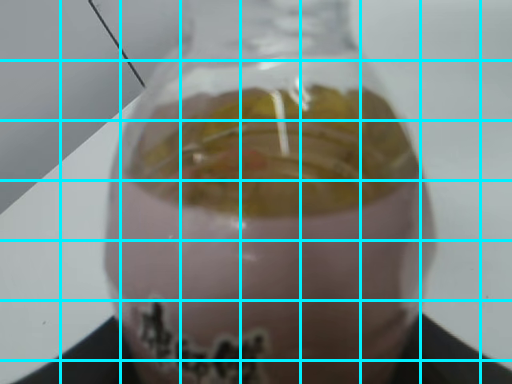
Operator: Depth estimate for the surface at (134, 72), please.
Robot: 0.578m or so.
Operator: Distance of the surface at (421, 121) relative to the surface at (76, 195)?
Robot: Around 0.315m.
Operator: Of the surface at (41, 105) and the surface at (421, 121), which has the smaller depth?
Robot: The nearer one is the surface at (421, 121).
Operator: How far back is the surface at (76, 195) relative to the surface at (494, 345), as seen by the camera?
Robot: Around 0.196m deeper.
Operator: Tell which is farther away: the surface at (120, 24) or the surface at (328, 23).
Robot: The surface at (120, 24), by depth.
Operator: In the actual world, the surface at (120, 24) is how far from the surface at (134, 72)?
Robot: Looks like 0.067m.
